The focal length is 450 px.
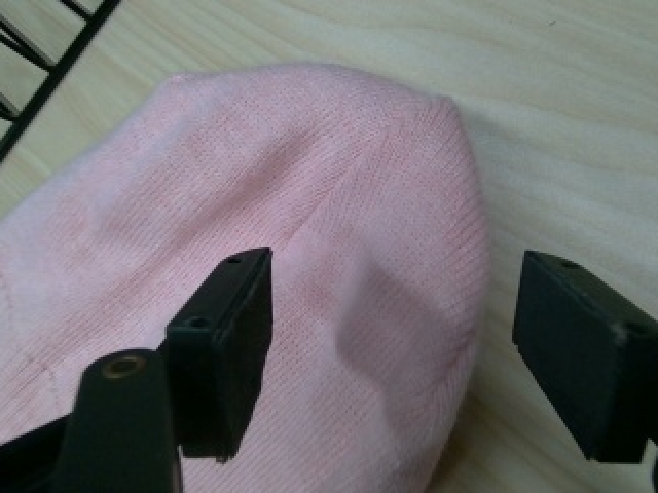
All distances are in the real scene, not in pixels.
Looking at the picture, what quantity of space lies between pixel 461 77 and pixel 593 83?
0.140 ft

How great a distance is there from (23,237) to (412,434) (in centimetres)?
15.8

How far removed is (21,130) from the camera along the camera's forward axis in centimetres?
23.0

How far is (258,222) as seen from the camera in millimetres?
144

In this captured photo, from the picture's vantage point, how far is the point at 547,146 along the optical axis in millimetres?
143

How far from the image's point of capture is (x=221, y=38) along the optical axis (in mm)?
198

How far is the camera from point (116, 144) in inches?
6.15

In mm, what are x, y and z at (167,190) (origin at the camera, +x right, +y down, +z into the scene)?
(-53, -19, 150)

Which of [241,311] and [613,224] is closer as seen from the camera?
[241,311]

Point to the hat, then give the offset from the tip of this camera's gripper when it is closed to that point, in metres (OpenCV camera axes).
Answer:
(327,237), offset (-0.015, -0.009, 0.019)

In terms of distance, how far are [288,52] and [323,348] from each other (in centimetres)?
12.4

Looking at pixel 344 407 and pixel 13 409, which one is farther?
pixel 13 409

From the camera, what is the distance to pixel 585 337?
0.234 ft

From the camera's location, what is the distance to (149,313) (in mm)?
158

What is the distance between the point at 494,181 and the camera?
0.146 meters

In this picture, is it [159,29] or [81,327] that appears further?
[159,29]

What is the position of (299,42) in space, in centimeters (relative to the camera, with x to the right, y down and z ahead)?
(-1.2, -8.4, 18.4)

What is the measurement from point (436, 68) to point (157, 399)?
146 mm
